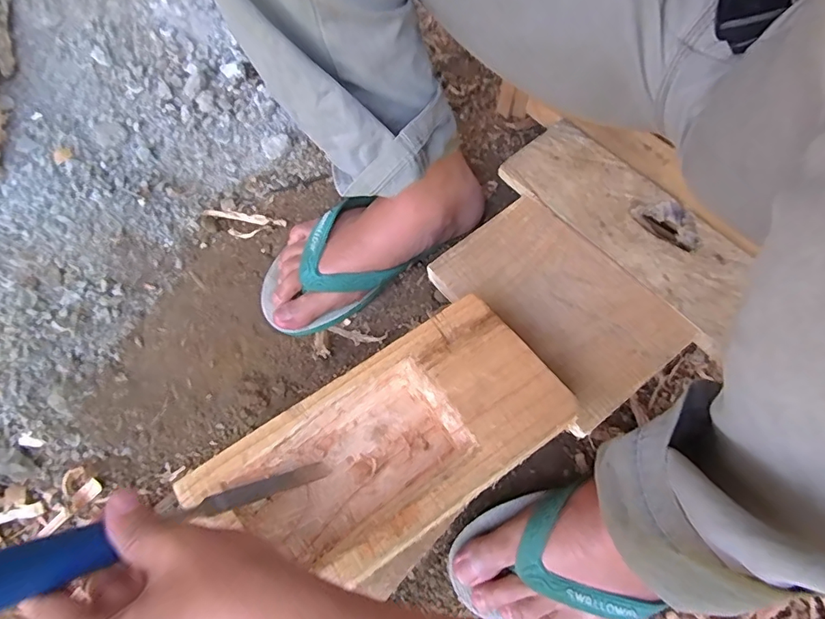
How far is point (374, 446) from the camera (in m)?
0.322
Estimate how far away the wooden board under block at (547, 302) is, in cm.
42.8
